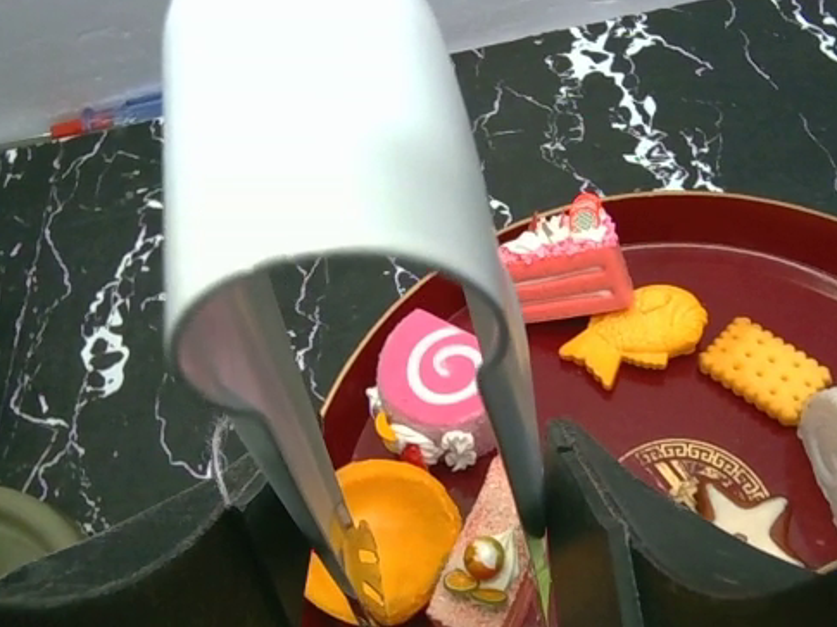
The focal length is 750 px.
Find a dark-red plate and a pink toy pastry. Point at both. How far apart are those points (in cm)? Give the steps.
Dark-red plate: at (775, 263), depth ≈ 34.8 cm
Pink toy pastry: at (561, 258), depth ≈ 31.7 cm
Gap in the image plane ≈ 10.4 cm
Depth gap = 34.8 - 31.7 = 3.1 cm
Total distance = √(gap in the image plane² + depth gap²) = √(10.4² + 3.1²) = 10.9 cm
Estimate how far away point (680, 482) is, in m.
0.30
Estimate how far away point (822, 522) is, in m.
0.28
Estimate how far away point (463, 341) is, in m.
0.31
